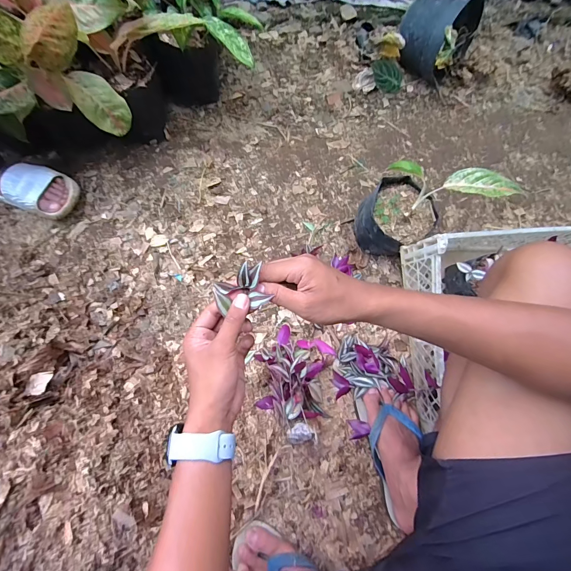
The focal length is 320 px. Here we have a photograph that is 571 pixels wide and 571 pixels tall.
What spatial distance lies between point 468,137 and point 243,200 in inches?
26.92

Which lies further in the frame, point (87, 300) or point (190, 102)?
point (190, 102)

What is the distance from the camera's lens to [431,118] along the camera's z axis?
3.142ft

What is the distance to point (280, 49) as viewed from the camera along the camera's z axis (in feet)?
3.339

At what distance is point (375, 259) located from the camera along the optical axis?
0.797m

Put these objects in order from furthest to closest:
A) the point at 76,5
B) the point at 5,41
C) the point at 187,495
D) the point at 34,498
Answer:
the point at 76,5 → the point at 5,41 → the point at 34,498 → the point at 187,495

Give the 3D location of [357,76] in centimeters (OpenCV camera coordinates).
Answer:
(22.6, -66.1, 98.6)

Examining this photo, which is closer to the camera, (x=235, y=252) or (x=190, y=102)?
(x=235, y=252)

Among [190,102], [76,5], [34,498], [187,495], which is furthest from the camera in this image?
[190,102]

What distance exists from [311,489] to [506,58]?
1.403 m

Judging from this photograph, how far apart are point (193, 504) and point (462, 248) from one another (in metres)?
0.707

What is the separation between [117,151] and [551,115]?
129.1 centimetres

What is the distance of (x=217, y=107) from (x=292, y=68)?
11.05 inches

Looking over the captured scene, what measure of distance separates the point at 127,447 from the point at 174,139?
2.531ft

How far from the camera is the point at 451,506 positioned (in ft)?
1.305

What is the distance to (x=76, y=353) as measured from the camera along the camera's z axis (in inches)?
23.67

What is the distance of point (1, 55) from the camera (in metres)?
0.569

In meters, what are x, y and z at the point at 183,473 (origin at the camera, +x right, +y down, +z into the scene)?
(-0.098, 0.178, 0.305)

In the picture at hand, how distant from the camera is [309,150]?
88.5 cm

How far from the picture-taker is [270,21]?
1018 millimetres

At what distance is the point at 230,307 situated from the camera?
360 millimetres

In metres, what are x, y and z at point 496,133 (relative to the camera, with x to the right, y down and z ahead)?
(0.617, -0.448, 0.940)

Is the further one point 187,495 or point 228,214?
point 228,214
